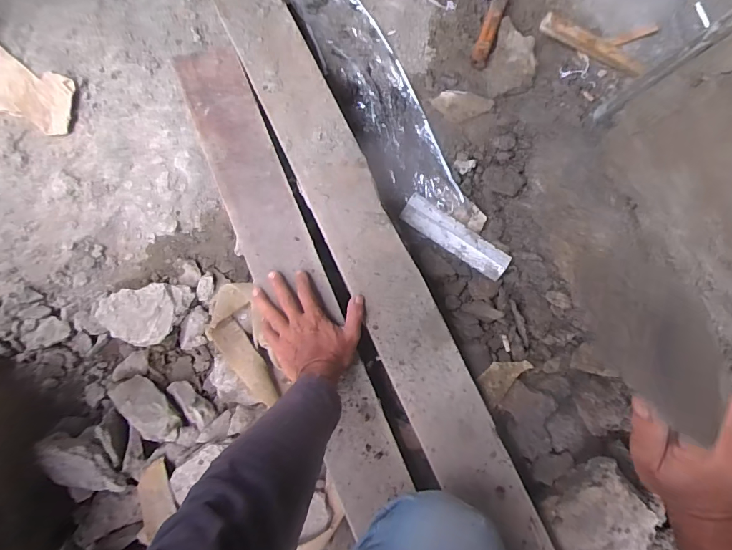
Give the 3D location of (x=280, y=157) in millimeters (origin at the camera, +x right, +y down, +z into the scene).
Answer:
(-141, -194, 679)

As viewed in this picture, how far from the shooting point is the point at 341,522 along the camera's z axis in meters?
0.65

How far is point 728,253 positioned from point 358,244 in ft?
1.48

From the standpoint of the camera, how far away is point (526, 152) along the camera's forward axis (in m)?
0.76

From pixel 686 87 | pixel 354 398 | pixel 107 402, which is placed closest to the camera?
pixel 686 87

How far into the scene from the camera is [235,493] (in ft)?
1.07

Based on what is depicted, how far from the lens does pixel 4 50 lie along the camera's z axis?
29.93 inches

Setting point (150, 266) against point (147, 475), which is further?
point (150, 266)

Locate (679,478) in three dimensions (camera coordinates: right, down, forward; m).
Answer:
(0.245, 0.159, 0.326)

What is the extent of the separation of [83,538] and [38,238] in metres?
0.54

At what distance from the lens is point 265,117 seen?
0.68 m

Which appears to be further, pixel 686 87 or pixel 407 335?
pixel 407 335

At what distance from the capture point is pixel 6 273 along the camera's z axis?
0.77m

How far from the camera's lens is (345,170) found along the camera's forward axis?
2.165 ft

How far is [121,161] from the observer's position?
2.513 feet

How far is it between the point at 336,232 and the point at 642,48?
0.64m

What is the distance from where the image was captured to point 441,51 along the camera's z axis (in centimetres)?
76.3

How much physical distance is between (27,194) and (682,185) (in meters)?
1.05

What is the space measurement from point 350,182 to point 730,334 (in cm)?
53.2

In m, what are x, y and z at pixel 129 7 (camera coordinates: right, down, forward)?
(-0.451, -0.511, 0.778)

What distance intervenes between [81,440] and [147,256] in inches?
13.05

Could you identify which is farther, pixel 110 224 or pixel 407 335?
pixel 110 224

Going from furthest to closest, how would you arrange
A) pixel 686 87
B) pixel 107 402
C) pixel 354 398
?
pixel 107 402, pixel 354 398, pixel 686 87
